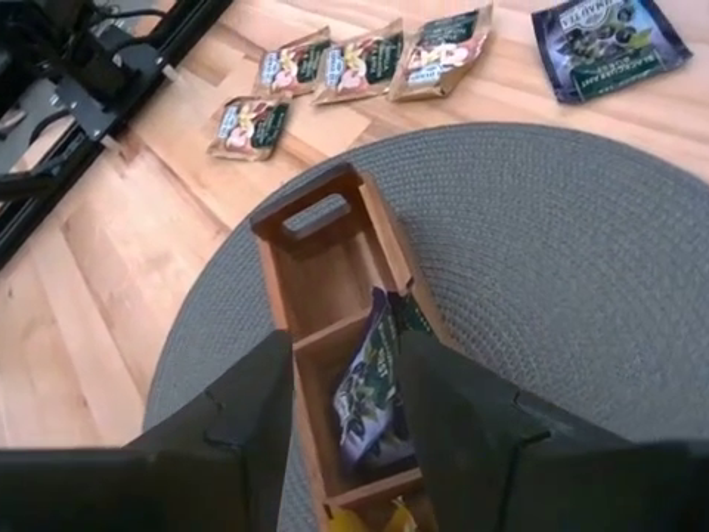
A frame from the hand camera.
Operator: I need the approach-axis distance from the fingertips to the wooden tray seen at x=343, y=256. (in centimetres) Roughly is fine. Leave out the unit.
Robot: 20
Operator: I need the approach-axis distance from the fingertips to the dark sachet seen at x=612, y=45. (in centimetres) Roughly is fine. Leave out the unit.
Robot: 22
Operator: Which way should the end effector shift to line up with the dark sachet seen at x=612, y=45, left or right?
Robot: right
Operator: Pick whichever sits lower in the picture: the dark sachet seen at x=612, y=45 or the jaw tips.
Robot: the jaw tips
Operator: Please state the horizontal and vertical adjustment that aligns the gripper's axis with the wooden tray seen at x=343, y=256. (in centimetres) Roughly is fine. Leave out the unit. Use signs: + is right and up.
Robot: 1, -4
